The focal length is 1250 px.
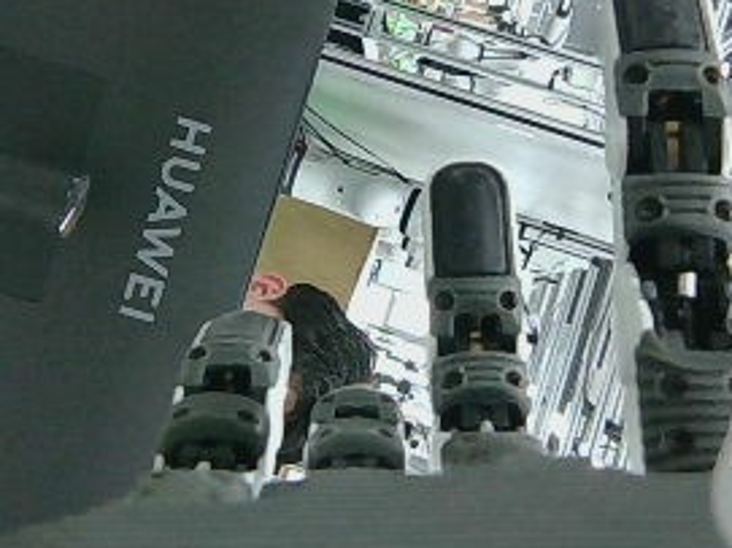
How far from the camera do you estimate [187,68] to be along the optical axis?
0.632 meters

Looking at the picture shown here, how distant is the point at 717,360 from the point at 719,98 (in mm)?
41

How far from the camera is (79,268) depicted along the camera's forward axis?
0.641m

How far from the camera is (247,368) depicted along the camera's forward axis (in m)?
0.210

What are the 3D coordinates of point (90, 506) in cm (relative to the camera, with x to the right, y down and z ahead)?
(-13.8, 11.6, 64.8)

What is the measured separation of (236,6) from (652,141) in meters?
0.469

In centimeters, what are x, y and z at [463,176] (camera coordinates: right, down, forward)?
(1.9, -1.9, 25.0)

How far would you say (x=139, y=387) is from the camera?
643 millimetres

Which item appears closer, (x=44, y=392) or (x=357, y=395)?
(x=357, y=395)

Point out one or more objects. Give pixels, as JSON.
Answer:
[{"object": "black monitor", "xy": [39, 147]}]

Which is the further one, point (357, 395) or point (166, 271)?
point (166, 271)

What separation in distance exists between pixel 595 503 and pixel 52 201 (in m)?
0.490

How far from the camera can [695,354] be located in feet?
0.584

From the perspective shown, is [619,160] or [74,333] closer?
[619,160]

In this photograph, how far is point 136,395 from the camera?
644mm

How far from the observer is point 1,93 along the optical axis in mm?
642

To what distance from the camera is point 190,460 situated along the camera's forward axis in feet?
0.643
